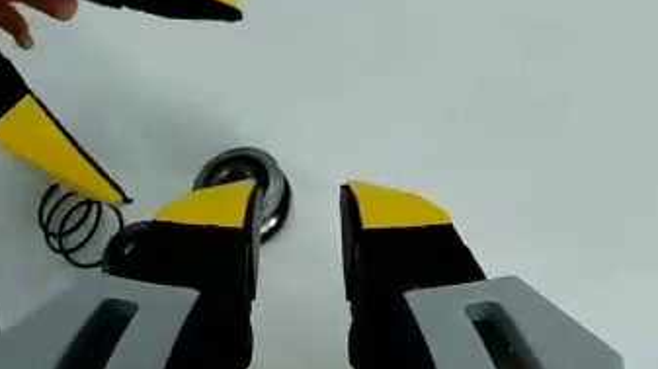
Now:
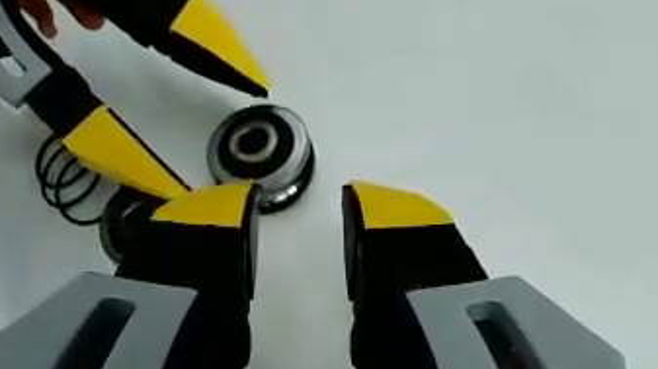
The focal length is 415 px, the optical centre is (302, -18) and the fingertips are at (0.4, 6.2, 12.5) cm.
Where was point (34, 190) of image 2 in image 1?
[38, 240]
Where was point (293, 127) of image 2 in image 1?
[269, 169]
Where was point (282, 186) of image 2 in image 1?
[263, 218]
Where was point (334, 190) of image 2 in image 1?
[328, 199]
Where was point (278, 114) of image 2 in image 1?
[255, 156]
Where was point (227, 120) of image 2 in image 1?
[209, 162]
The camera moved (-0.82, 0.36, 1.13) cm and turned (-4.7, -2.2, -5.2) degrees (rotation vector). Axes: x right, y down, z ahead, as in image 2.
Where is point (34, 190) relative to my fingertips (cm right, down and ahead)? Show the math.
Same point in image 1: (38, 240)
Lens distortion: too large to triangulate
Estimated depth ≈ 16.5 cm
Right of the camera ≈ -14.2 cm
Down from the camera ≈ 11.0 cm
Offset = (right, down, depth) − fingertips = (-14.2, 11.0, 16.5) − (0.4, 6.2, 12.5) = (-14.6, 4.8, 4.0) cm
Between the fingers? no
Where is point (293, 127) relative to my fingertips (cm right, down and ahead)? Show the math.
Same point in image 1: (269, 169)
Lens distortion: too large to triangulate
Estimated depth ≈ 15.2 cm
Right of the camera ≈ -0.3 cm
Down from the camera ≈ 5.6 cm
Offset = (right, down, depth) − fingertips = (-0.3, 5.6, 15.2) − (0.4, 6.2, 12.5) = (-0.7, -0.6, 2.7) cm
Between the fingers? no
